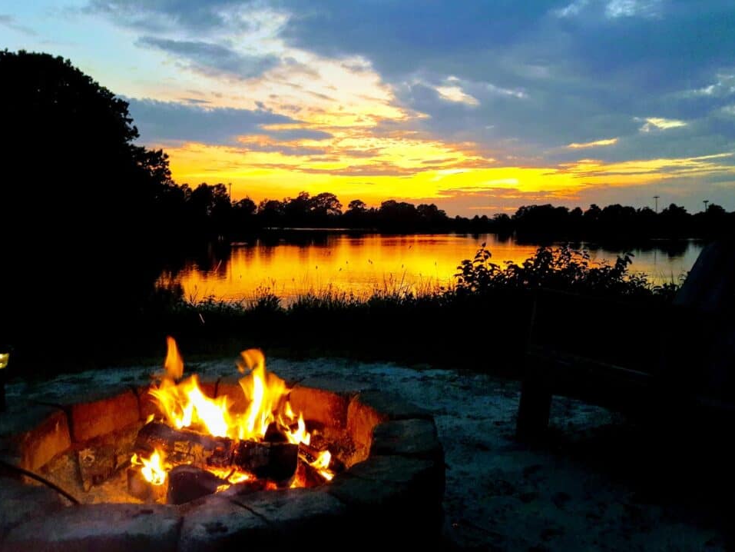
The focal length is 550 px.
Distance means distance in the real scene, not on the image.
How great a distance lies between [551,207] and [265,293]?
16036mm

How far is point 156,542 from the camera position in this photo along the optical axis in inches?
79.6

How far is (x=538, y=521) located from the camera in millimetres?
3270

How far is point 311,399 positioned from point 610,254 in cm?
3057

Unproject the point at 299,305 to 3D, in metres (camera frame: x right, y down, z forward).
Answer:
(-1.25, 0.55, 10.30)

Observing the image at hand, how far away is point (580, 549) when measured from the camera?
2963 mm

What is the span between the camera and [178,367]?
3708 millimetres

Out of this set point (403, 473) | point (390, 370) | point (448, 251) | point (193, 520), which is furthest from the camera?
point (448, 251)

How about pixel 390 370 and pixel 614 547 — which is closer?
pixel 614 547

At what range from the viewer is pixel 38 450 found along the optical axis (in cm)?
303

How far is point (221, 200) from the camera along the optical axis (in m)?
64.4

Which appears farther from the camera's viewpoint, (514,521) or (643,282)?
(643,282)

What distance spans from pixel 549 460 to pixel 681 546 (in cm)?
121

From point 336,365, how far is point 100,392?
3.71 metres

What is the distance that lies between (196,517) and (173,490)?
2.89 feet

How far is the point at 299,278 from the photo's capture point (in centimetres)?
2266

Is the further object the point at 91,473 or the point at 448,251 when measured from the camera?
the point at 448,251

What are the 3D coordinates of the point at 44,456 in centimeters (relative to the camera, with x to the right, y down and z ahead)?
(-178, 99, 309)

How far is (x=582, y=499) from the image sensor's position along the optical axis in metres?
3.55

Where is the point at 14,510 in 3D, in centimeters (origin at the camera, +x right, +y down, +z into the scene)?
(-137, 91, 218)

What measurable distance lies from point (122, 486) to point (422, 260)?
30216 millimetres

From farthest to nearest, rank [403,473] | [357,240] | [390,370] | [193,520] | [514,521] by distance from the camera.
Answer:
1. [357,240]
2. [390,370]
3. [514,521]
4. [403,473]
5. [193,520]

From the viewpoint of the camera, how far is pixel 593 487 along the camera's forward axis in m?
3.71
